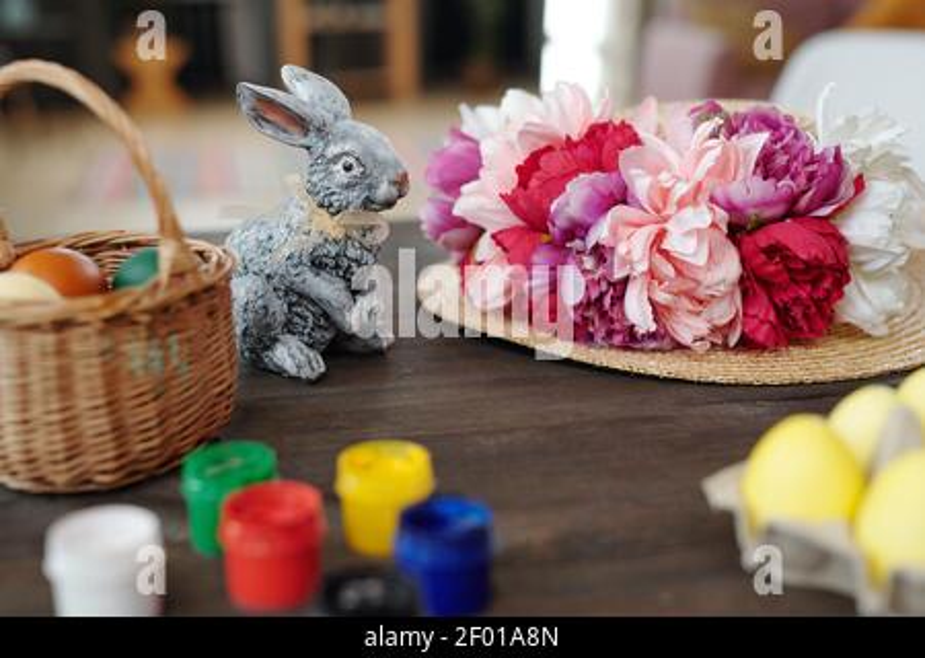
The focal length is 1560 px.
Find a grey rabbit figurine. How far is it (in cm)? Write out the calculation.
Location: (313, 243)
Edge pixels: (301, 379), (325, 83)
Span in the image = sqrt((325 - 301)**2 + (379 - 83)**2) = 297 px
Real span ~ 13.6 cm
Distance from the camera = focal length * real span / span in the image = 1560 * 13.6 / 297 = 71.4 cm
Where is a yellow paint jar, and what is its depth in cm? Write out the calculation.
Location: (381, 490)
Edge pixels: (356, 552), (401, 441)
Span in the image = sqrt((401 - 356)**2 + (552 - 441)**2) = 120 px
Real span ~ 4.3 cm
Distance from the camera = focal length * real span / span in the image = 1560 * 4.3 / 120 = 55.9 cm
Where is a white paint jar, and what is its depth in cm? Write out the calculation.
Location: (105, 562)
Edge pixels: (46, 560), (165, 566)
Span in the image = sqrt((165 - 46)**2 + (566 - 560)**2) = 119 px
Real span ~ 4.0 cm
Distance from the camera = focal length * real span / span in the image = 1560 * 4.0 / 119 = 52.4 cm
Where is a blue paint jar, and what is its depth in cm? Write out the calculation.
Location: (447, 554)
Edge pixels: (436, 498), (459, 615)
Span in the image = sqrt((459 - 436)**2 + (615 - 498)**2) = 119 px
Real span ~ 4.0 cm
Distance from the camera = focal length * real span / span in the image = 1560 * 4.0 / 119 = 52.4 cm
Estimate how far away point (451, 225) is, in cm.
81.3
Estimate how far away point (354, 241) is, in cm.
72.0
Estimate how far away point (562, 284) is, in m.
0.73
